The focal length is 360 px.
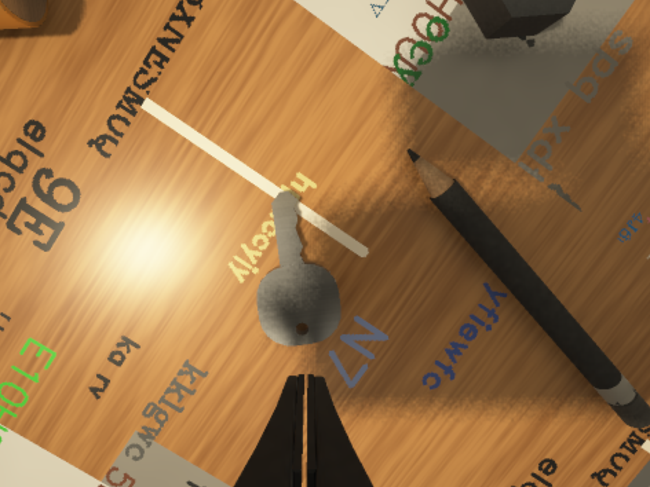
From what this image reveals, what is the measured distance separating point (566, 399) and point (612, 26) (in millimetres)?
117

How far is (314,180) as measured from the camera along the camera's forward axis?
0.362 feet

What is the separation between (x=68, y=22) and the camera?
99 mm

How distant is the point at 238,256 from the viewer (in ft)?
0.367

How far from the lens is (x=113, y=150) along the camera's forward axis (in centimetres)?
10.5

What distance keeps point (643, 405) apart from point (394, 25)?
0.454 feet

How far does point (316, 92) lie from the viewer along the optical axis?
4.20 inches

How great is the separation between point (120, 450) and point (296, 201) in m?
0.101

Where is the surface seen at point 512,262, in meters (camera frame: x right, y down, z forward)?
(0.054, 0.005, 0.108)

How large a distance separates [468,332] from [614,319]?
48 millimetres

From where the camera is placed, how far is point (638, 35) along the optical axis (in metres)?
0.111

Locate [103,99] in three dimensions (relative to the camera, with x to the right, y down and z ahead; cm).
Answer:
(-6.5, -4.2, 10.3)

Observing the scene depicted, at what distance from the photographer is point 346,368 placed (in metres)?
0.119

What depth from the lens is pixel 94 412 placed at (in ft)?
0.380
